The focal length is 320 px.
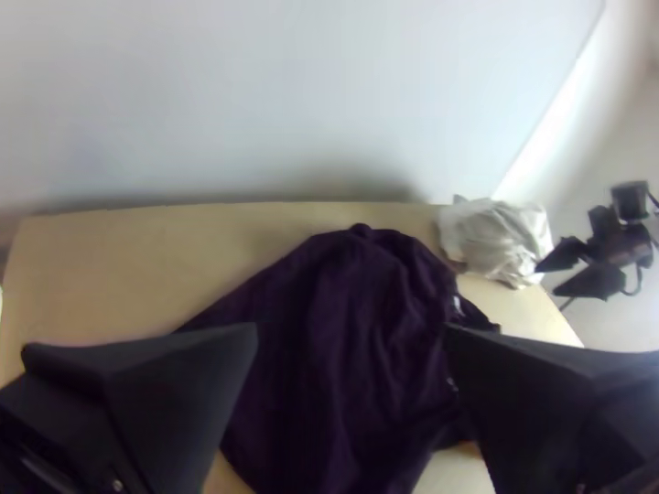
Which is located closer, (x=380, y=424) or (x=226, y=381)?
(x=226, y=381)

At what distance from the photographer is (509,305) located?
2.141ft

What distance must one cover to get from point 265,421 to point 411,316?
0.968 feet

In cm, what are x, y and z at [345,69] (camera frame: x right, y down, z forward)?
(2.9, -37.5, 59.4)

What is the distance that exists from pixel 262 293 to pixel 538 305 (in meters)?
0.70

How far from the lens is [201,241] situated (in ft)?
1.65

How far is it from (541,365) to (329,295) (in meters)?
0.44

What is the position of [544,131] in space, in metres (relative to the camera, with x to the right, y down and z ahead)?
(0.866, -0.482, 1.008)

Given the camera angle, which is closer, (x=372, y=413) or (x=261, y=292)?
(x=372, y=413)

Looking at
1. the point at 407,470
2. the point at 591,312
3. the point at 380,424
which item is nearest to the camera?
the point at 407,470

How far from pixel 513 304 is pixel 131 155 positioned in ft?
3.01

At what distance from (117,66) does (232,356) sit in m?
0.58

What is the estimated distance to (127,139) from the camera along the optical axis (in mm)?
506

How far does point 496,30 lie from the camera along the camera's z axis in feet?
1.99

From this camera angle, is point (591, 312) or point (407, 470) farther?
point (591, 312)

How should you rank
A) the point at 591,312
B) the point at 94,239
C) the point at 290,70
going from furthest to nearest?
the point at 591,312, the point at 290,70, the point at 94,239

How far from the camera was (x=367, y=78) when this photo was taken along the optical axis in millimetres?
626

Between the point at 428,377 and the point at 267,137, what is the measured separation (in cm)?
56.7

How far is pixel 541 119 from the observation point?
37.30 inches

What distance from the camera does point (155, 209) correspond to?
52.0cm

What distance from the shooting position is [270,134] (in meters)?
0.65

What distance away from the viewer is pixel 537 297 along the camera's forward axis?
0.72 meters

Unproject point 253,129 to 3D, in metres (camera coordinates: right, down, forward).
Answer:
(-0.164, -0.248, 0.623)
